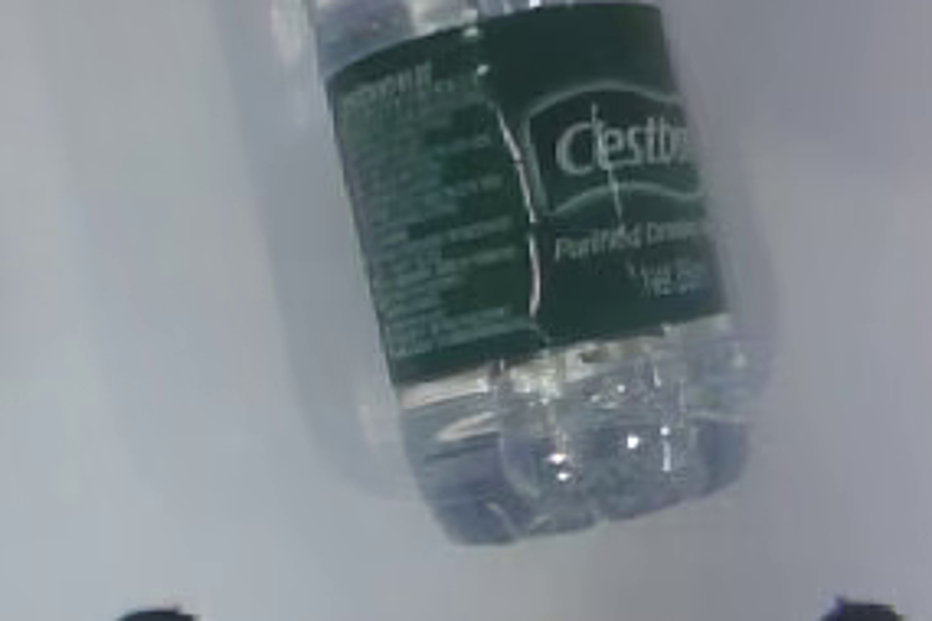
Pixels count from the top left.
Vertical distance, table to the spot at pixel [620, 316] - 5.6 cm
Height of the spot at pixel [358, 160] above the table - 4.0 cm
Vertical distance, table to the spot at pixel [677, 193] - 4.7 cm
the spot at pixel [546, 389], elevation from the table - 5.5 cm
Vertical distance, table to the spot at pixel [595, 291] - 5.7 cm
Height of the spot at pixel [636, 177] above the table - 5.4 cm
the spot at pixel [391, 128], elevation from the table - 4.8 cm
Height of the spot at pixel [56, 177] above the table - 0.0 cm
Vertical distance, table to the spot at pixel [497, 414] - 5.1 cm
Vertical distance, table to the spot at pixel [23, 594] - 0.0 cm
